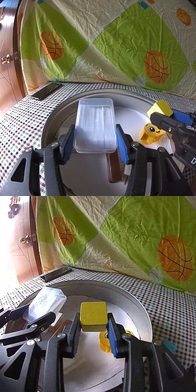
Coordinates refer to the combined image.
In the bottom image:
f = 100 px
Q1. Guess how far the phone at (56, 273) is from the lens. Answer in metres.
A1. Around 0.478 metres

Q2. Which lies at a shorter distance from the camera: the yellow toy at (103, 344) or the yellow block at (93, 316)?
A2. The yellow block

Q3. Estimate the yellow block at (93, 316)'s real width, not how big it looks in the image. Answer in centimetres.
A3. Around 2.9 centimetres

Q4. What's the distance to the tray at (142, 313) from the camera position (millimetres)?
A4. Around 176 millimetres

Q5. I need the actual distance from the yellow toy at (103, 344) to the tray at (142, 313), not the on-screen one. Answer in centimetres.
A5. Around 9.2 centimetres

